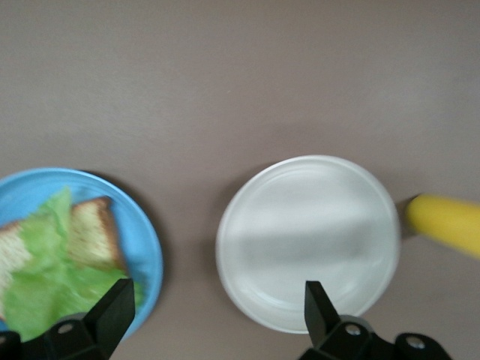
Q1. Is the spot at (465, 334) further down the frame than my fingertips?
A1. yes

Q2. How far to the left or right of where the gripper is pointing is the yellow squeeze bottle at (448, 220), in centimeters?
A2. right by 21.2 centimeters

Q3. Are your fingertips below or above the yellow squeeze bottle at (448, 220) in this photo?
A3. below

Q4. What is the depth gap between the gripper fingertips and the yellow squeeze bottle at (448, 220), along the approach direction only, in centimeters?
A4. roughly 11.4 centimeters

